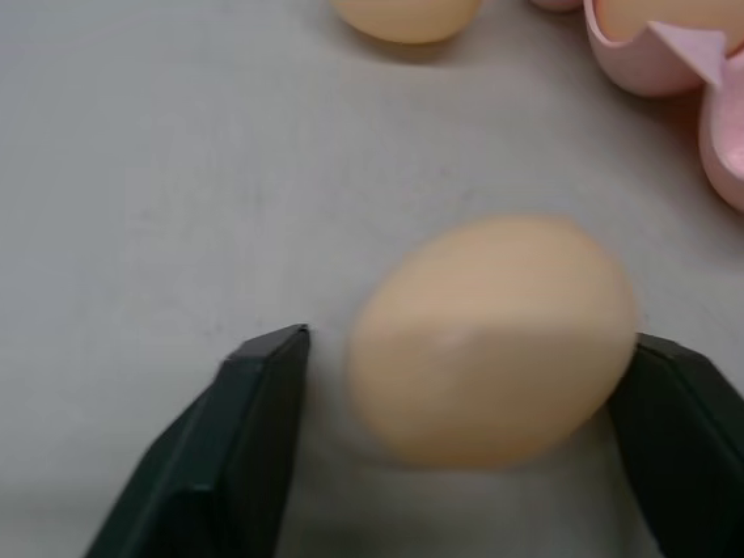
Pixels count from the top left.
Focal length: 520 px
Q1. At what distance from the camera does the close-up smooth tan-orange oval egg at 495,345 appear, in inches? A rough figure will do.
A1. Depth: 3 in.

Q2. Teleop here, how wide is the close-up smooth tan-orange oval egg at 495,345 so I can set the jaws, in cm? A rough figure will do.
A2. 5 cm or so.

